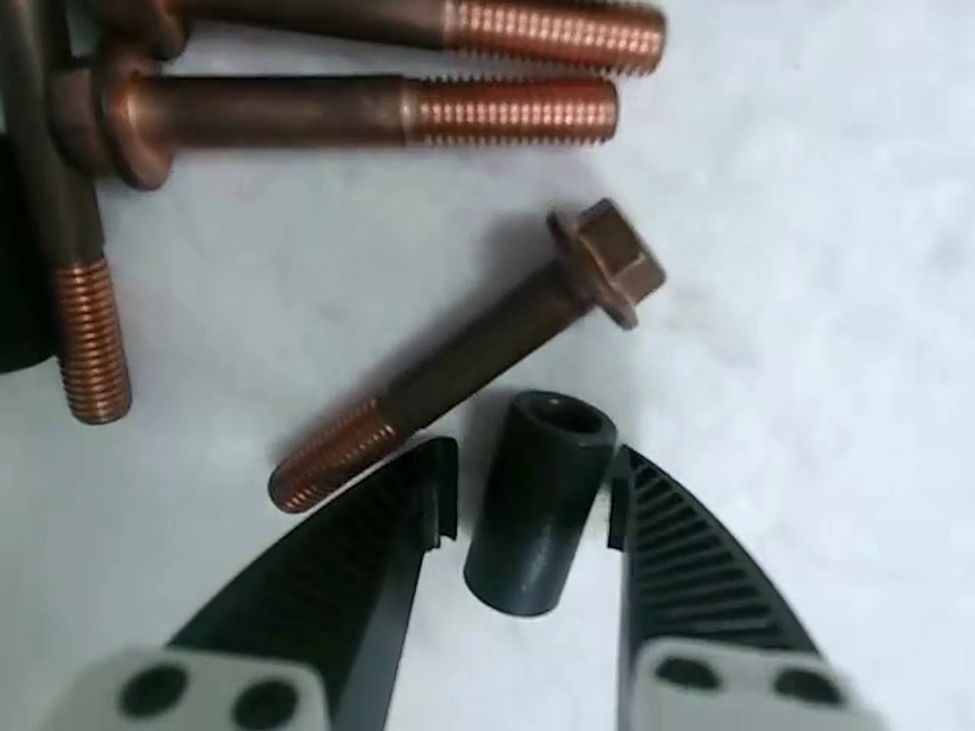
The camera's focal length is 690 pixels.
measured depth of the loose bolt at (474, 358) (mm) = 116
